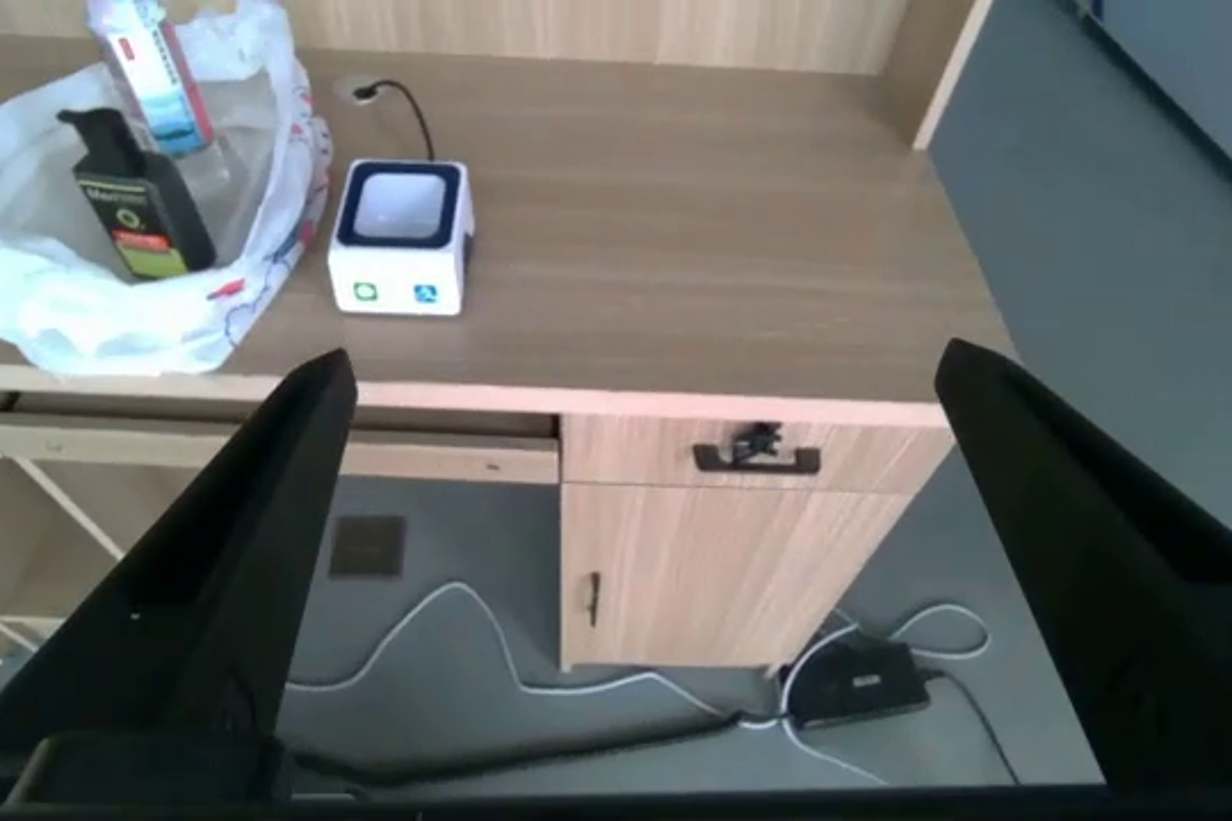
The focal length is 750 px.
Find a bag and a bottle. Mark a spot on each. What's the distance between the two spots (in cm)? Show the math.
Bag: at (21, 261), depth ≈ 47.2 cm
Bottle: at (126, 179), depth ≈ 53.0 cm
Difference across the image ≈ 7.7 cm
Depth difference = 53.0 - 47.2 = 5.8 cm
Straight-line distance = sqrt(difference across the image^2 + depth difference^2) = sqrt(7.7^2 + 5.8^2) = 9.6 cm
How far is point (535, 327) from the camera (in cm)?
59.4
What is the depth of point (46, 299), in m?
0.476
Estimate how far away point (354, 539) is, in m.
1.273
